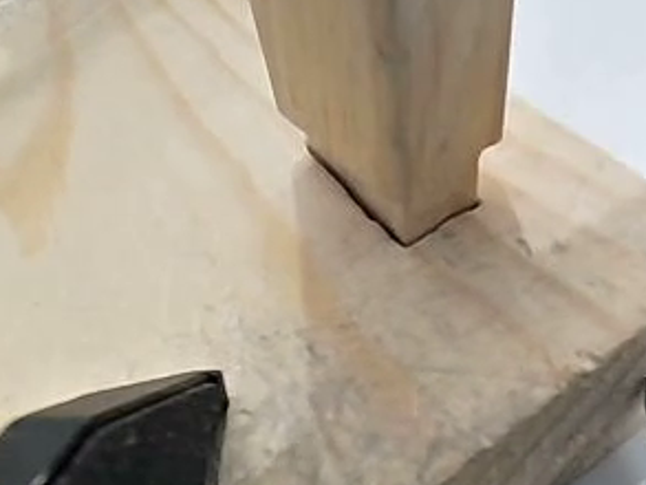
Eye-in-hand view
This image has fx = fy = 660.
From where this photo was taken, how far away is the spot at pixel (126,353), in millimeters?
~118 mm.
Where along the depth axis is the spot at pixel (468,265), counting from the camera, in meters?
~0.101 m.
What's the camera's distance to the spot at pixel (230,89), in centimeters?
~16.2 cm.
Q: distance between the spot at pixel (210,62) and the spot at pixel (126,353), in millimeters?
~82 mm.
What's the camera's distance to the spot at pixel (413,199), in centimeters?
~10.2 cm.
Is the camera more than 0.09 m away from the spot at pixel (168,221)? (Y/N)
Y.
